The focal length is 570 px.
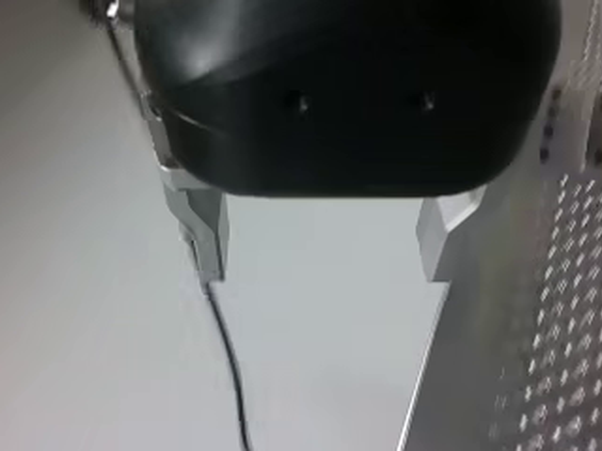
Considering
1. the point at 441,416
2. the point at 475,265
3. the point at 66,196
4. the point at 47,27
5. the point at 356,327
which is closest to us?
the point at 441,416

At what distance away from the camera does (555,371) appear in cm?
37.5

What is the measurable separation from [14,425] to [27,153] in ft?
0.932

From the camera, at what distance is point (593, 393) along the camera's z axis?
0.364 meters

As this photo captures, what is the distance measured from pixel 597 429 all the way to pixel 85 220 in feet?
1.350

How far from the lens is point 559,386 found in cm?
36.8

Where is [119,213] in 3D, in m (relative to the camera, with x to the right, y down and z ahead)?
(-0.158, -0.011, 0.493)

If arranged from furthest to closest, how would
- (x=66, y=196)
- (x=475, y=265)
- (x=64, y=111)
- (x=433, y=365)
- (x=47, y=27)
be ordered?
(x=47, y=27) > (x=64, y=111) > (x=66, y=196) > (x=475, y=265) > (x=433, y=365)

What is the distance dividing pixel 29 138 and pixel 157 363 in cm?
30.4

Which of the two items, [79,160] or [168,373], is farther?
[79,160]

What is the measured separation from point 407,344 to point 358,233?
0.107 meters

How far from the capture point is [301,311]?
417 mm

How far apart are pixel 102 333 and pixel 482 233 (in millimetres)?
298

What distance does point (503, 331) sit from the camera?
395mm

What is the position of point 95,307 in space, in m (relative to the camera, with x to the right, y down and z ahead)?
(-0.156, 0.062, 0.429)

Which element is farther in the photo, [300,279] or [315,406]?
[300,279]

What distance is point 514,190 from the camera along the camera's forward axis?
18.90 inches

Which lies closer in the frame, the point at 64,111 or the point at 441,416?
the point at 441,416

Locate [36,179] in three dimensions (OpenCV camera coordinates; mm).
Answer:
(-246, -43, 527)

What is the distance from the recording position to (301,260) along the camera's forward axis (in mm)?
450

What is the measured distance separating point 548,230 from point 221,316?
26.1 cm

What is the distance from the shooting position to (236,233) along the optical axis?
473 mm

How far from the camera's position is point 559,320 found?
1.309ft
